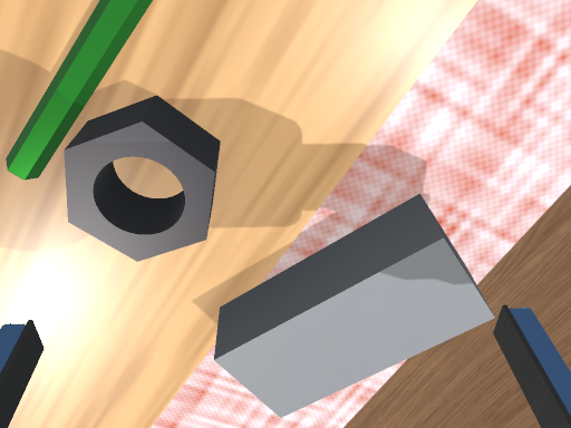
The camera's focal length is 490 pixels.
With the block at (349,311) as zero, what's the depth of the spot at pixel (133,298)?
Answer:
2.3 centimetres
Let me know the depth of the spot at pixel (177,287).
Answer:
14.8 centimetres
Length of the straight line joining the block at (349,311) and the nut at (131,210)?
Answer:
6.1 centimetres
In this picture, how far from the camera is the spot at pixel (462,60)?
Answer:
11.6 centimetres
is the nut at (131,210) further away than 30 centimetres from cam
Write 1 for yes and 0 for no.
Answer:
0
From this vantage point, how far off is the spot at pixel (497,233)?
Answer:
14.3 centimetres
